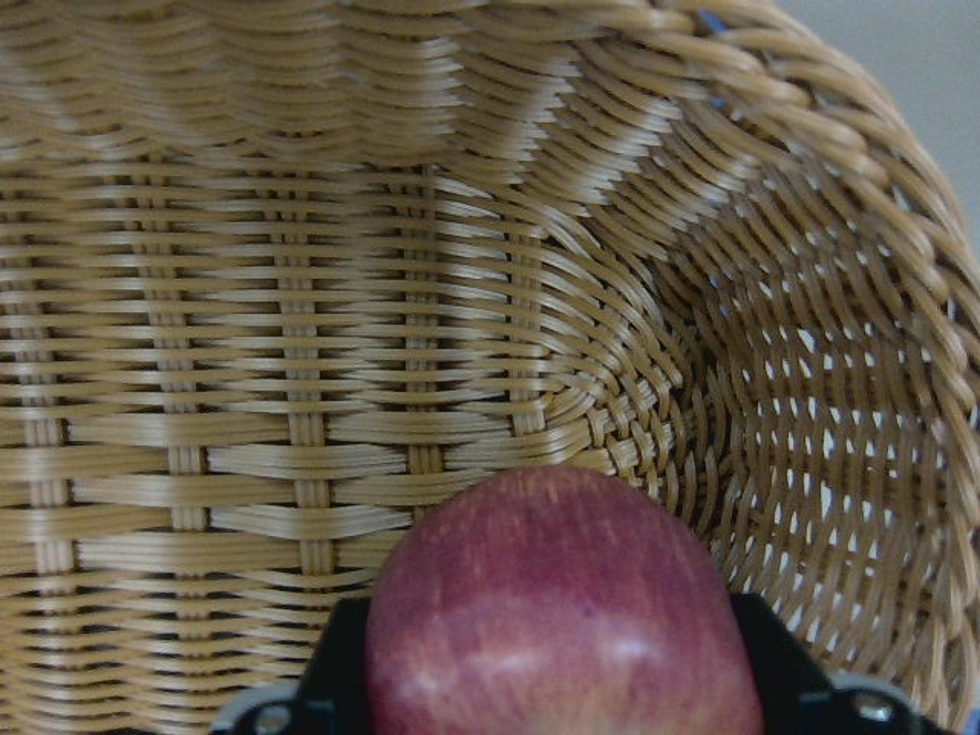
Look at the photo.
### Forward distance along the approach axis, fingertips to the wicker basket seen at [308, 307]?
About 3.0 cm, forward only.

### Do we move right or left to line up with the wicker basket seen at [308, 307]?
Going by the photo, left.

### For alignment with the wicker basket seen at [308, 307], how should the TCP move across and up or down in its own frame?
Shift 5.9 cm to the left and 7.0 cm up.

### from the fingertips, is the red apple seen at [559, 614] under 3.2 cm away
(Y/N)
N

